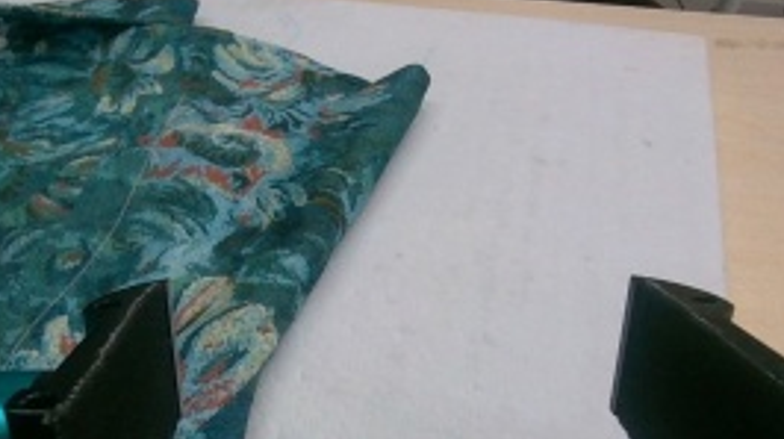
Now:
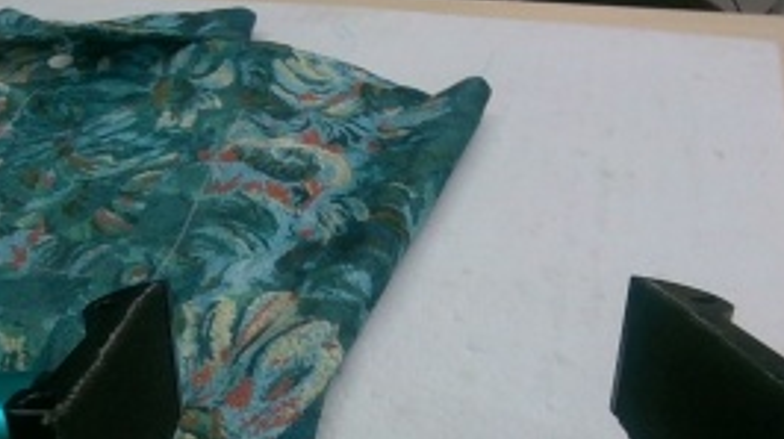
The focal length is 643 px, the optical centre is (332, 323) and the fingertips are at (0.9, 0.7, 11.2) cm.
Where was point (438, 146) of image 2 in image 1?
[377, 133]
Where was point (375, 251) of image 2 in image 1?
[312, 236]
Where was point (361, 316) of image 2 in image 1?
[297, 301]
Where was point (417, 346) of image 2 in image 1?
[351, 329]
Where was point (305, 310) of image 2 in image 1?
[240, 295]
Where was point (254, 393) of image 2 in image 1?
[187, 376]
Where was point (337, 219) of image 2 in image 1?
[276, 204]
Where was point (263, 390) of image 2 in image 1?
[196, 373]
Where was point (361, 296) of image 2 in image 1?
[296, 280]
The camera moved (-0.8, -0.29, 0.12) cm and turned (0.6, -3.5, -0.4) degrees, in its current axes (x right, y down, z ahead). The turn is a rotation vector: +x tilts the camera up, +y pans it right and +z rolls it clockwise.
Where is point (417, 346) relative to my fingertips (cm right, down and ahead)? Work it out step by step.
Match in image 1: (351, 329)
Lens distortion: small
Without the rotation = (351, 329) rotated by (-0.6, 3.5, 0.4) degrees = (390, 336)
Disparity in x = 390 - 417 = -27 px
Pixels from centre = 390 - 332 = 58 px
Depth = (focal length * move right - pixels from centre * move ahead) / disparity = (643 * (-0.8) - 58 * 0.12) / (-27) = (-514.4 - 6.96) / (-27) = -521.36 / (-27) = 19.3 cm
Right of the camera = (x - centre x) * depth / focal length = (417 - 332) * 19.3 / 643 = 2.6 cm
Down from the camera = (y - centre y) * depth / focal length = (346 - 323) * 19.3 / 643 = 0.7 cm
From the fingertips = (right, down, depth) - fingertips = (2.6, 0.7, 19.3) - (0.9, 0.7, 11.2) = (1.7, 0.0, 8.1) cm
If I closed now, would that point be between the fingertips? no
